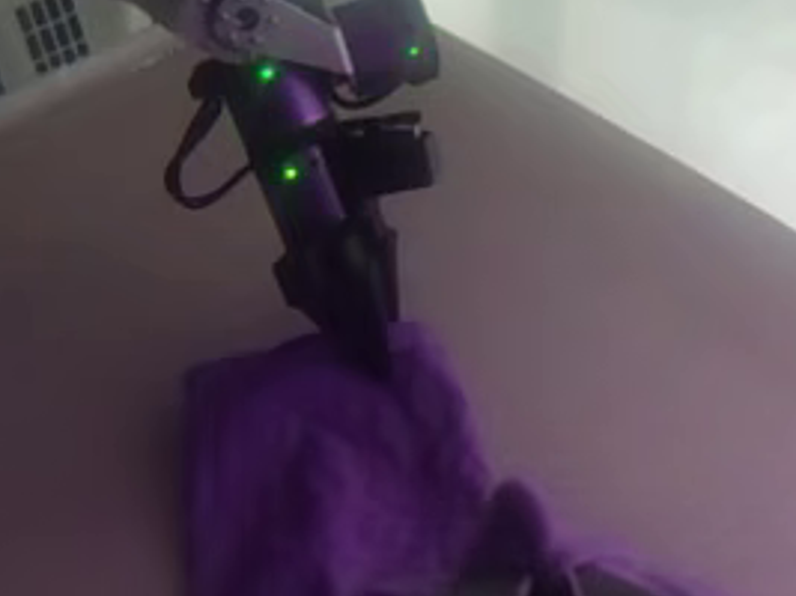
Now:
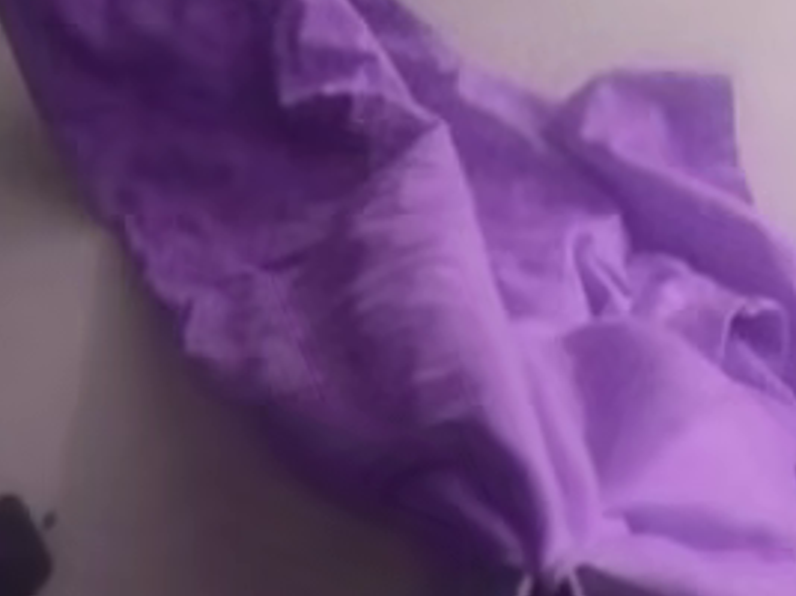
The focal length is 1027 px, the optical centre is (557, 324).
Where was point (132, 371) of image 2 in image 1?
out of view
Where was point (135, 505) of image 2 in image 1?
out of view
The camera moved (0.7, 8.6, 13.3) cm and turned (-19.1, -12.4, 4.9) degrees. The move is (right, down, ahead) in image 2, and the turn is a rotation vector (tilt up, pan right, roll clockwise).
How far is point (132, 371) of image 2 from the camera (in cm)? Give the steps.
Same point in image 1: out of view, so can't triangulate
Depth by eye ≈ 39.9 cm
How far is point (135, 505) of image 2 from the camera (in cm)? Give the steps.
Same point in image 1: out of view, so can't triangulate
Depth by eye ≈ 37.1 cm
